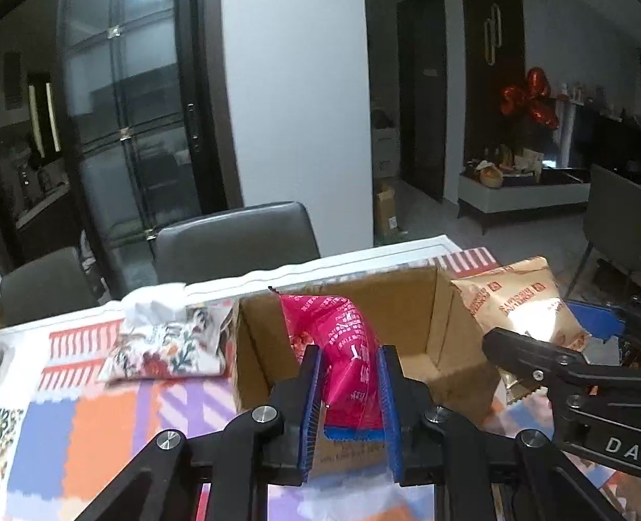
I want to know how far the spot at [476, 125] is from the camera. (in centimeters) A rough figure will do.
217 cm
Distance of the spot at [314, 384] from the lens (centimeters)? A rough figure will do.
10 cm
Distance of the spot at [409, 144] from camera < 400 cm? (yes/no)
Yes
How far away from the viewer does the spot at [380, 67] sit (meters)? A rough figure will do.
3.07 m
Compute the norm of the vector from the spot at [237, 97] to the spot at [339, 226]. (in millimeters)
765 mm
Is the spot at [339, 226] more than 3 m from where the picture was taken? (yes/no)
No
